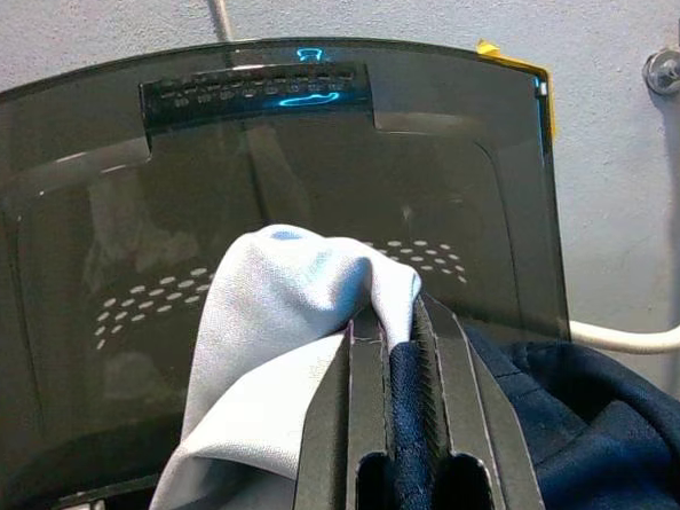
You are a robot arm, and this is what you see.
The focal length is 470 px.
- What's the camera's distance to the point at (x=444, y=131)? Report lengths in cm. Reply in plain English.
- About 35.8 centimetres.
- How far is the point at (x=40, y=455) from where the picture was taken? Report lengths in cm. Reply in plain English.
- 30.7 centimetres.
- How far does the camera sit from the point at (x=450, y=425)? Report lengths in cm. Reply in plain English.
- About 6.7 centimetres from the camera.
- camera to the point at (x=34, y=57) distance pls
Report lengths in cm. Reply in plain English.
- Looks like 43.8 centimetres.
